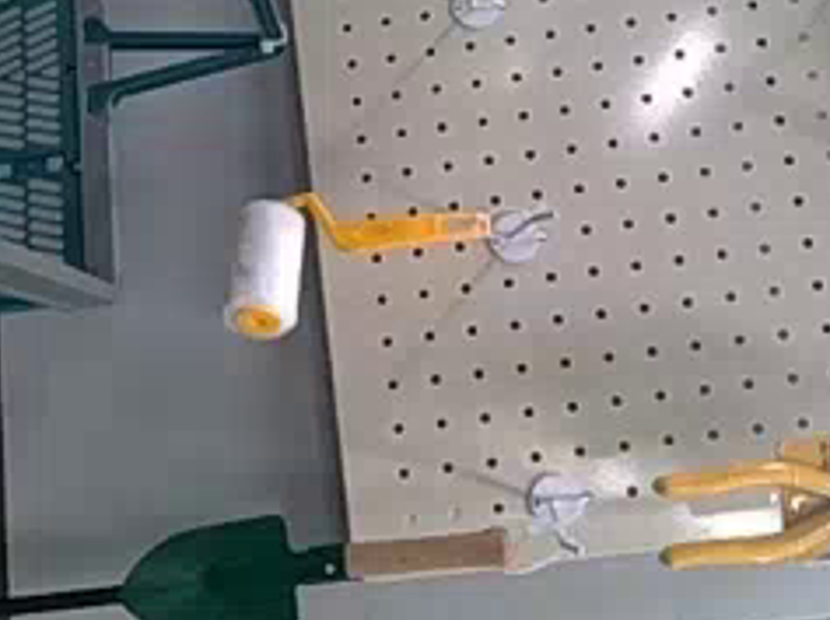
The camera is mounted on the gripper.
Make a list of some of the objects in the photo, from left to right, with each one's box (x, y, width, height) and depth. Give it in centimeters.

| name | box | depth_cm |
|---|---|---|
| yellow handled paint roller | [224, 193, 270, 147] | 44.1 |
| metal pegboard hook | [487, 207, 70, 59] | 51.7 |
| metal pegboard hook | [525, 473, 70, 84] | 48.6 |

